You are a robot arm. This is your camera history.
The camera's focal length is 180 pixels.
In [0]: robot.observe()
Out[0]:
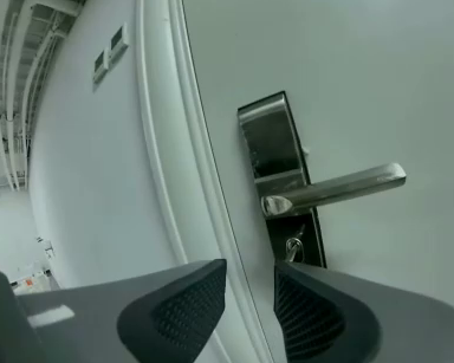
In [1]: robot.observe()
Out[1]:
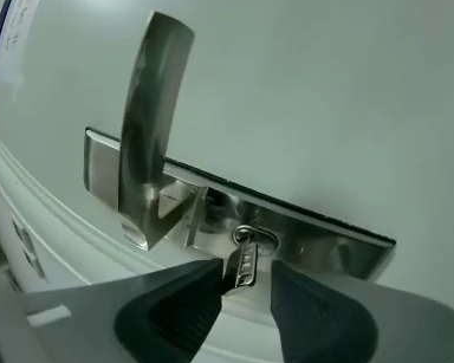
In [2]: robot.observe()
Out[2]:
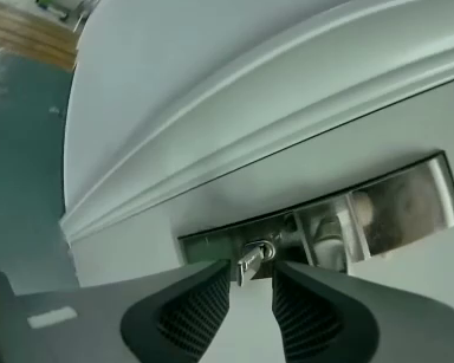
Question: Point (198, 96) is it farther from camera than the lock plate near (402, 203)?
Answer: Yes.

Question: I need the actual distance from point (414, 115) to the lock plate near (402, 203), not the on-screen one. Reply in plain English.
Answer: Close to 8.7 centimeters.

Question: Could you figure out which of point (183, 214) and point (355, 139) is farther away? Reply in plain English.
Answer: Point (183, 214).

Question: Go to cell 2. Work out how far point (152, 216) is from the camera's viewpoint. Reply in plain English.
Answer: Depth: 30.4 centimeters.

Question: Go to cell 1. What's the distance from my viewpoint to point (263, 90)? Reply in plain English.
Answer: 11.9 centimeters or so.

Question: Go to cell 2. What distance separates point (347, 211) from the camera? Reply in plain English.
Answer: It's 13.6 centimeters away.

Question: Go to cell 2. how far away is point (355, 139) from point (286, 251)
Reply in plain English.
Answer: The distance is about 13.0 centimeters.

